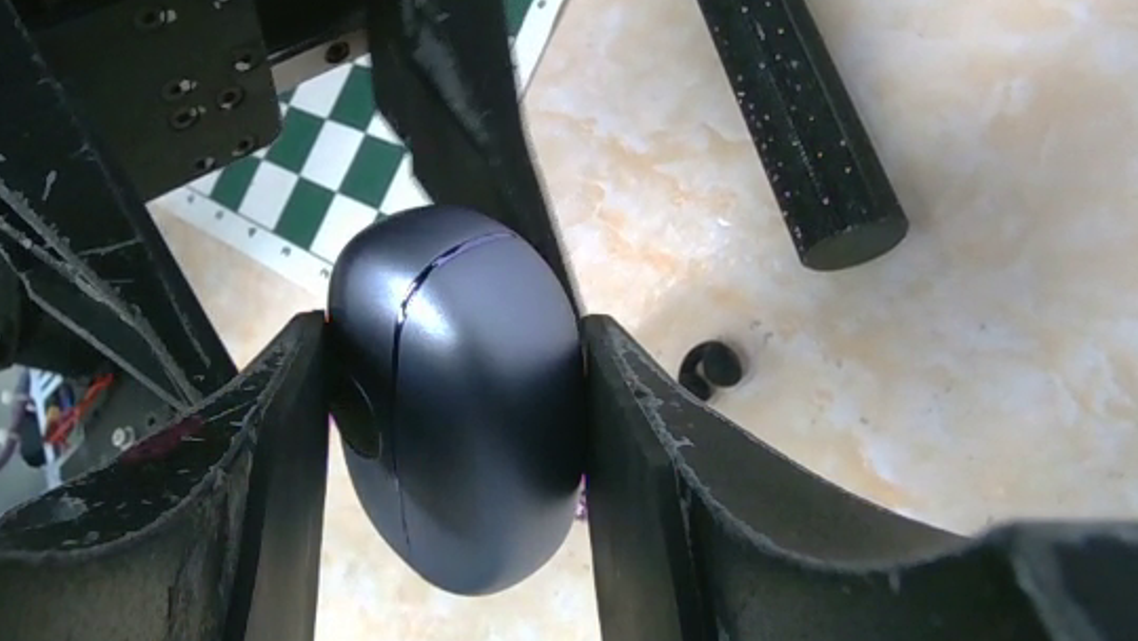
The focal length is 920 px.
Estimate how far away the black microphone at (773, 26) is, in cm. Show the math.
True span ≈ 3.8 cm
Edges: (717, 51), (810, 11)
Span in pixels = √((810 − 717)² + (51 − 11)²) = 101 px
Distance from the camera = focal length × true span / span in pixels = 920 × 3.8 / 101 = 34.6 cm
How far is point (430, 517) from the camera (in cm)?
13.2
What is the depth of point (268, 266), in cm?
52.7
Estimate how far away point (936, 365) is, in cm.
31.2
